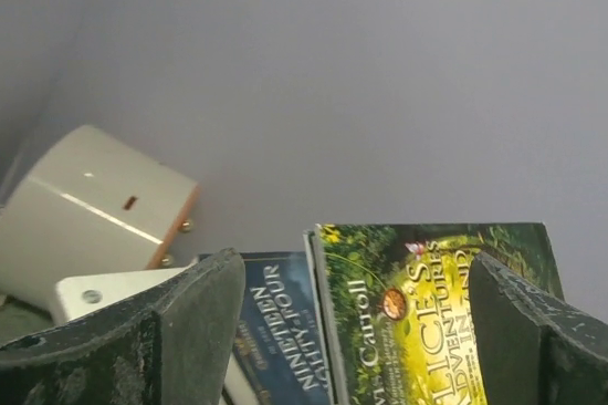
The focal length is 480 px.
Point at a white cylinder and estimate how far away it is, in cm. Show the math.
Position in the image: (98, 207)
Opposite edges: (44, 308), (130, 148)
Apparent size = sqrt((130 - 44)^2 + (308 - 148)^2) = 182 px
True size ≈ 22.7 cm
Distance = focal length * true size / apparent size = 480 * 22.7 / 182 = 59.9 cm
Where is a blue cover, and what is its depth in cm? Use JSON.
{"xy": [278, 345], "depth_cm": 34.1}
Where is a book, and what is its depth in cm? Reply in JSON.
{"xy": [388, 268], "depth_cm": 26.0}
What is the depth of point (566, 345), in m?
0.078
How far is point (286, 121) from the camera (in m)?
0.715
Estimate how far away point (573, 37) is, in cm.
65.6
